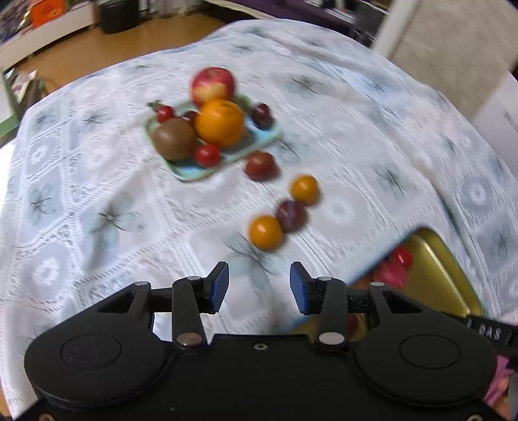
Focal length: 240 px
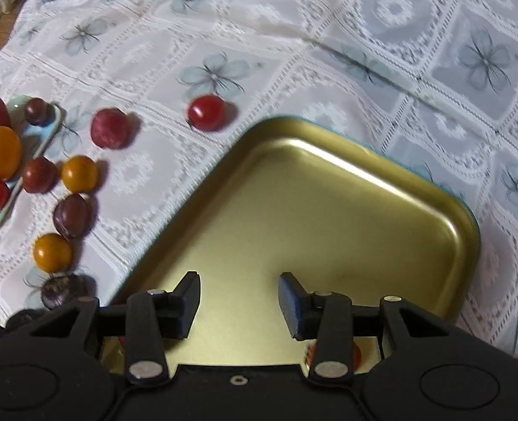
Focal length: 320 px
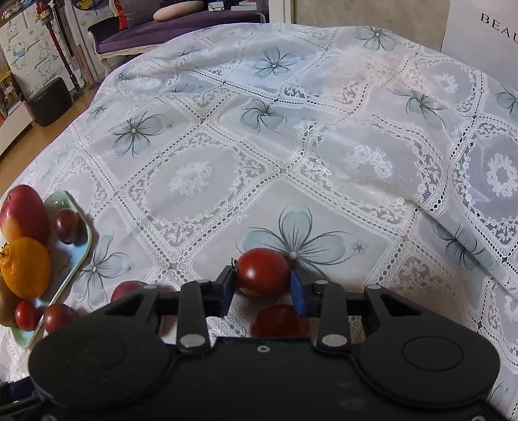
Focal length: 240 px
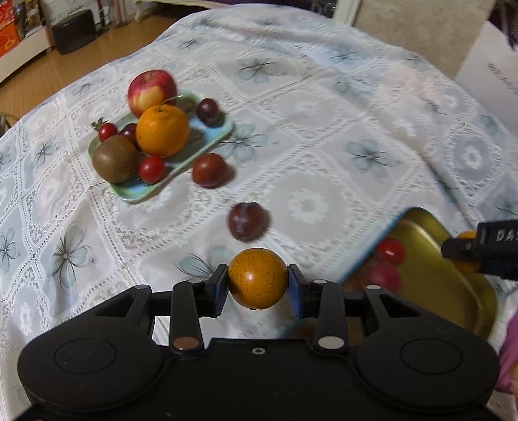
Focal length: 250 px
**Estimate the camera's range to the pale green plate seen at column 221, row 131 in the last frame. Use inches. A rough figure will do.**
13 inches

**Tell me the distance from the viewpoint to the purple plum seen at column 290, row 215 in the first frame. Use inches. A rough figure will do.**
11 inches

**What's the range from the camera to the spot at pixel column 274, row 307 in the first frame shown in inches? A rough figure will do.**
9 inches

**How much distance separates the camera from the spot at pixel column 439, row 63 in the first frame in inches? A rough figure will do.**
19 inches

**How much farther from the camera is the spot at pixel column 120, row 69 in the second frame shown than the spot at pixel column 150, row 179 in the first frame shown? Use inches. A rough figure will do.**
2 inches

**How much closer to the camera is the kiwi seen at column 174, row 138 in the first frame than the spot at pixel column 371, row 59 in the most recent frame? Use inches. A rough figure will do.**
6 inches

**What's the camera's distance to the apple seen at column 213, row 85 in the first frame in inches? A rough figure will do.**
12 inches

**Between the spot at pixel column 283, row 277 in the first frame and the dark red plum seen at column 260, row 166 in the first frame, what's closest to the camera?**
the spot at pixel column 283, row 277 in the first frame

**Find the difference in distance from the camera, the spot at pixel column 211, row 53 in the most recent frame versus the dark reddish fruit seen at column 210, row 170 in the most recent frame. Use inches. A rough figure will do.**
7 inches

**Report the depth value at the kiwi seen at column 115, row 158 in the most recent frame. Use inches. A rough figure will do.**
10 inches

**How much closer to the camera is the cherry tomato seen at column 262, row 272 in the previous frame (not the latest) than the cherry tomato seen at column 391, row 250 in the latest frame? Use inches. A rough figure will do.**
4 inches

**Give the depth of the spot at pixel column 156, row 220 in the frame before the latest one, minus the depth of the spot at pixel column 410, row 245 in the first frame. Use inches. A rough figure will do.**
-4 inches

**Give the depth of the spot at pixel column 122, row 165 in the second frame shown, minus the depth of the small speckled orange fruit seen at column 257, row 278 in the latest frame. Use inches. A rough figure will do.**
6 inches

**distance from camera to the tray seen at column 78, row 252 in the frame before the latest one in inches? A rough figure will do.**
8 inches

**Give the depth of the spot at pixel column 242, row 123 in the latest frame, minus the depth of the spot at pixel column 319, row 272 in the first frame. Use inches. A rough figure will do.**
3 inches

